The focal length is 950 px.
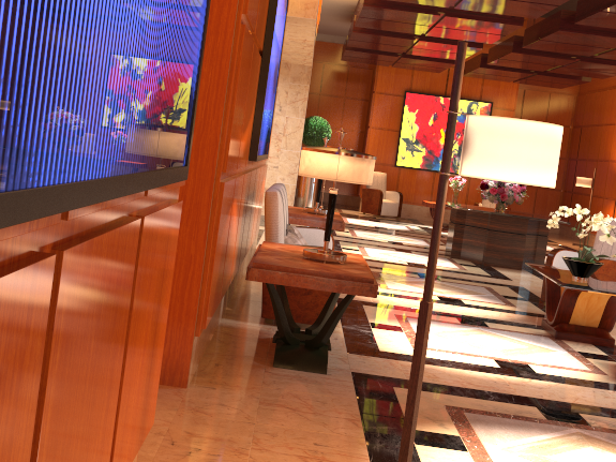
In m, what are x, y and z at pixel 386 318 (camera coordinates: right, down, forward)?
(0.62, 0.70, 7.69)

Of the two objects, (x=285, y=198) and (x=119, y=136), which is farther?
(x=285, y=198)

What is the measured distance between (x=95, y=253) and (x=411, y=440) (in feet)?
5.15

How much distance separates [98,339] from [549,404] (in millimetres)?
4072

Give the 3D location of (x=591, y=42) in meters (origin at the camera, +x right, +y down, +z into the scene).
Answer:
(4.00, -2.66, 13.44)

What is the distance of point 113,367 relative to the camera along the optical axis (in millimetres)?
2221

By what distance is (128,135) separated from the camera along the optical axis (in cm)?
172

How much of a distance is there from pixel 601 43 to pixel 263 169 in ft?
21.4

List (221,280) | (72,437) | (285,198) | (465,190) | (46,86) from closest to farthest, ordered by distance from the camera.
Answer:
1. (46,86)
2. (72,437)
3. (221,280)
4. (285,198)
5. (465,190)

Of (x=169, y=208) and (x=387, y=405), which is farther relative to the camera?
(x=387, y=405)

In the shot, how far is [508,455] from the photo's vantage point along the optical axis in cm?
445

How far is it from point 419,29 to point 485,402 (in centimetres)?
980

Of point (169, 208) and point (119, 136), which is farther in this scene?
point (169, 208)

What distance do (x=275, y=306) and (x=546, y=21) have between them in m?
9.39

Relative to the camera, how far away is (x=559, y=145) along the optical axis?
2.95 m

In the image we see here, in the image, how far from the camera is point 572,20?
41.9 ft

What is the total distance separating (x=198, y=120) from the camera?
4656 mm

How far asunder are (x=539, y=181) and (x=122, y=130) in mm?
1612

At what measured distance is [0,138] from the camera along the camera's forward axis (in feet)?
3.27

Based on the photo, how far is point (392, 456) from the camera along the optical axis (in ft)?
13.7

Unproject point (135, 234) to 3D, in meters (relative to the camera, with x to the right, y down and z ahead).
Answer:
(-0.41, 0.01, 2.27)

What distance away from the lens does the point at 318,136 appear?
1900cm

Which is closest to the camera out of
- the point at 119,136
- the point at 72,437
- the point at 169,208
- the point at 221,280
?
the point at 119,136
